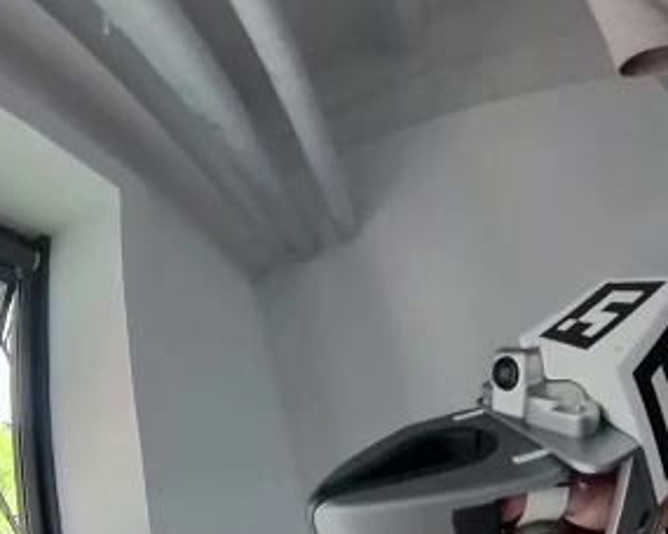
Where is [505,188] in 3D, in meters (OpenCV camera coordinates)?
(0.795, -0.382, 1.729)

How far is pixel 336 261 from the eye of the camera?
1735 mm

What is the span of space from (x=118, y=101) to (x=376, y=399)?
4.475 ft

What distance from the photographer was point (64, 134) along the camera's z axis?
24.46 inches

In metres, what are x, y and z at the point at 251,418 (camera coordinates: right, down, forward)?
(-0.249, 0.481, 1.046)

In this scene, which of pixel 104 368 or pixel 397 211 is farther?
pixel 397 211

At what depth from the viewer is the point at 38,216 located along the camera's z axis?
69.7cm

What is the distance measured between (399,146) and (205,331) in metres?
1.453

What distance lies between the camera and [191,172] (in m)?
1.108

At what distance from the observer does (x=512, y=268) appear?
61.51 inches

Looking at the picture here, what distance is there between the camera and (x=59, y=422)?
0.527 metres

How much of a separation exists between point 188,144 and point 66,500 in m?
1.020

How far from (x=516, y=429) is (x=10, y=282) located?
0.988m

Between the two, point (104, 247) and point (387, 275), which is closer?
point (104, 247)

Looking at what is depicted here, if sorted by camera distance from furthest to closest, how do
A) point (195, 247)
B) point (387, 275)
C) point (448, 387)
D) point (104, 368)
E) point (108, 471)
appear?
point (387, 275)
point (448, 387)
point (195, 247)
point (104, 368)
point (108, 471)

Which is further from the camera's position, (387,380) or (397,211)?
(397,211)

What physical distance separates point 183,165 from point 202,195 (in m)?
0.157

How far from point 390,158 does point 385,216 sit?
1.136ft

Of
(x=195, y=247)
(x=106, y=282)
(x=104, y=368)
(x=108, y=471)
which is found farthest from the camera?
(x=195, y=247)

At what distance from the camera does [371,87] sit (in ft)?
6.985

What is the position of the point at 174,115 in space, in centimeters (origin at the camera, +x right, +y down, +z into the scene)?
(-41.1, -44.3, 93.4)

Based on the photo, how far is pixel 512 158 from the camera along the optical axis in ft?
5.875

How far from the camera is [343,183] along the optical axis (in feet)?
4.752
